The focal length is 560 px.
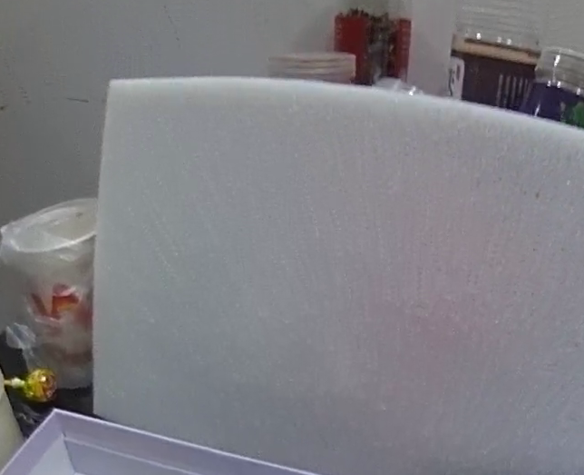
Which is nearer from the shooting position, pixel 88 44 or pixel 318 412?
pixel 318 412

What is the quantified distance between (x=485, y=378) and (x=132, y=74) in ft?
1.513

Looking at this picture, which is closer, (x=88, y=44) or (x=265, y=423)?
(x=265, y=423)

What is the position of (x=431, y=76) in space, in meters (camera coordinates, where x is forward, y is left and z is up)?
(0.436, -0.108, 0.136)

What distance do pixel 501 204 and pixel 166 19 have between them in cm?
40.6

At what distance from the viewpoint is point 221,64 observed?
50.6cm

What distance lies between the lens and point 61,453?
1.055 feet

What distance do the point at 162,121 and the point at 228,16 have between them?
213 millimetres

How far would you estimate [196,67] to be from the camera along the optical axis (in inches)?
20.38

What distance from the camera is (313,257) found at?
28.1 cm

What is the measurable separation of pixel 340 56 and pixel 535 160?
0.182 metres

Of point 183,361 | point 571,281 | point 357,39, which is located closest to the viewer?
point 571,281

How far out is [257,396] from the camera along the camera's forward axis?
0.312 meters

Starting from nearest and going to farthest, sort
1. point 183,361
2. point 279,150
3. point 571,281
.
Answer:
point 571,281, point 279,150, point 183,361

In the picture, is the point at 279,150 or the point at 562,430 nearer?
the point at 562,430

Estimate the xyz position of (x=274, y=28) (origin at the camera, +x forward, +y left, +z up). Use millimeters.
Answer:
(476, 18, 188)

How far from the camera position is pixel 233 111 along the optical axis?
0.295 m

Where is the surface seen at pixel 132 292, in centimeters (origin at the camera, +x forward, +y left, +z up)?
(35.3, 10.3, -3.2)

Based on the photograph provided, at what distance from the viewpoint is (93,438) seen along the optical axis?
1.033ft

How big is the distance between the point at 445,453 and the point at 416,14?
33.6cm

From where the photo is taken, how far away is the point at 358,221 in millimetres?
265

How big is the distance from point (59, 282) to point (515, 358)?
1.037 feet

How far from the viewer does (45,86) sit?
0.596 meters
